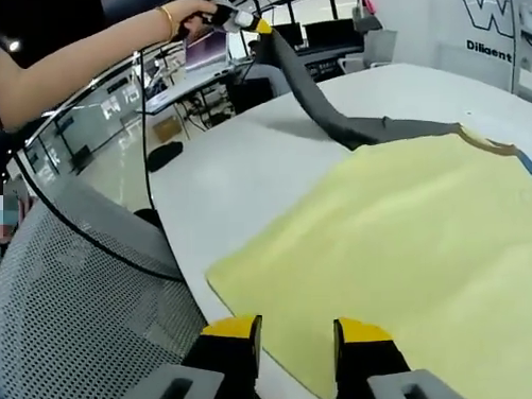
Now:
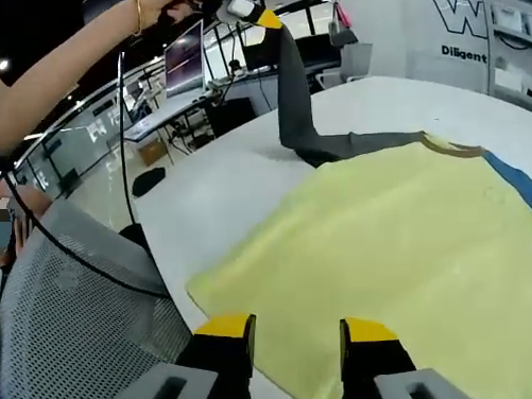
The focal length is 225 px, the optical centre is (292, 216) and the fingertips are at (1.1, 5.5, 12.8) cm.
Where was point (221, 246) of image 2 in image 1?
[244, 230]
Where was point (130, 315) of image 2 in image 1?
[140, 299]
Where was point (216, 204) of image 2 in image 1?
[238, 183]
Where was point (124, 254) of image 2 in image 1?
[137, 234]
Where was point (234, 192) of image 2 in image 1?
[258, 171]
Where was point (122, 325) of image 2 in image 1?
[132, 308]
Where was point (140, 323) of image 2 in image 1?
[152, 307]
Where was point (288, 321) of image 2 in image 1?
[309, 315]
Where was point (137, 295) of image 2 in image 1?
[149, 278]
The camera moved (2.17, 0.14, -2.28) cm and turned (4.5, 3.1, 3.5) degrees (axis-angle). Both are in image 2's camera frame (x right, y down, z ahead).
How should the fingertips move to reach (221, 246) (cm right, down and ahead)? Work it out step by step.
Match in image 1: (244, 230)
Lens distortion: too large to triangulate
Estimated depth ≈ 25.7 cm
Right of the camera ≈ -8.5 cm
Down from the camera ≈ 3.6 cm
From the fingertips = (right, down, depth) − fingertips = (-8.5, 3.6, 25.7) − (1.1, 5.5, 12.8) = (-9.6, -1.9, 12.9) cm
Between the fingers? no
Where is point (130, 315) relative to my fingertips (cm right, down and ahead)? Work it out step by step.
Match in image 1: (140, 299)
Lens distortion: too large to triangulate
Estimated depth ≈ 17.2 cm
Right of the camera ≈ -17.0 cm
Down from the camera ≈ 10.4 cm
From the fingertips = (right, down, depth) − fingertips = (-17.0, 10.4, 17.2) − (1.1, 5.5, 12.8) = (-18.1, 4.9, 4.4) cm
Between the fingers? no
